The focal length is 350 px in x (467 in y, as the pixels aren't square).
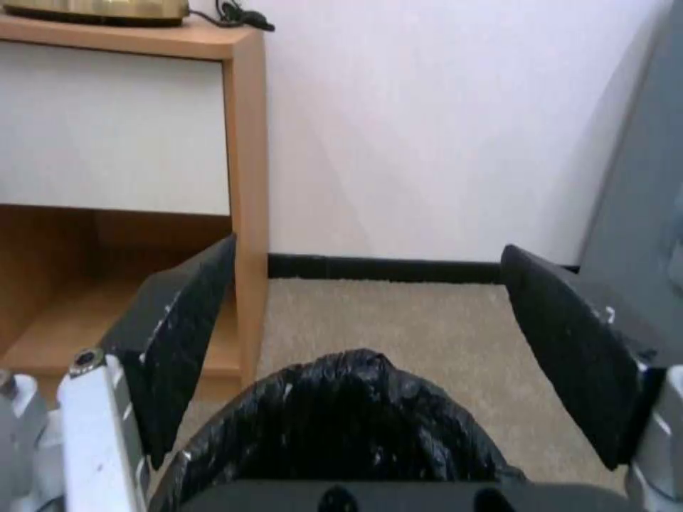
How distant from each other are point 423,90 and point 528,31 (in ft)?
0.758

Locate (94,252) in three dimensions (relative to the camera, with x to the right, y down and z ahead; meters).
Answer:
(-0.513, -0.003, 0.726)

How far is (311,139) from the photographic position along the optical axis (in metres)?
0.760

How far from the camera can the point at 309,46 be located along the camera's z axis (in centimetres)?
69.4

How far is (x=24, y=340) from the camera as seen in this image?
552mm

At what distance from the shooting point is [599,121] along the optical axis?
79.7 centimetres

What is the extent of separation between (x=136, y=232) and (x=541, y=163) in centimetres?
94.0

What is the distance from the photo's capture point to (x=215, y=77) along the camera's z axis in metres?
0.393

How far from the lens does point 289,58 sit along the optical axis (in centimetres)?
69.9

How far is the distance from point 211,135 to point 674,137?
0.859 m

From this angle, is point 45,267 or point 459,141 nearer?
point 45,267

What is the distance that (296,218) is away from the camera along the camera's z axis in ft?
2.703

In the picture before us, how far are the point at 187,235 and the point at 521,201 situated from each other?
31.48 inches

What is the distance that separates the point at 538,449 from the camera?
0.596 metres

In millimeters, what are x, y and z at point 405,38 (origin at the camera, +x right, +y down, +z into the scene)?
(137, -331, 702)

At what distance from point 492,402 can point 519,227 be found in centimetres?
38.8

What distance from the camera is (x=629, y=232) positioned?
0.755m

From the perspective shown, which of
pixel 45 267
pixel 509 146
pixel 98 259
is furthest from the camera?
pixel 509 146

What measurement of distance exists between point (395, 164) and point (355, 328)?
0.294m

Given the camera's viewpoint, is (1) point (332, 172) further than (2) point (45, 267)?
Yes

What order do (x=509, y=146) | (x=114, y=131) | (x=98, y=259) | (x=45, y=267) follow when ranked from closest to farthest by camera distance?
(x=114, y=131) → (x=45, y=267) → (x=98, y=259) → (x=509, y=146)

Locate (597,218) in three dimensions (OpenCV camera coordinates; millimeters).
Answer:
(643, -68, 851)

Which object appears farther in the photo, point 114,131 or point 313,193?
point 313,193
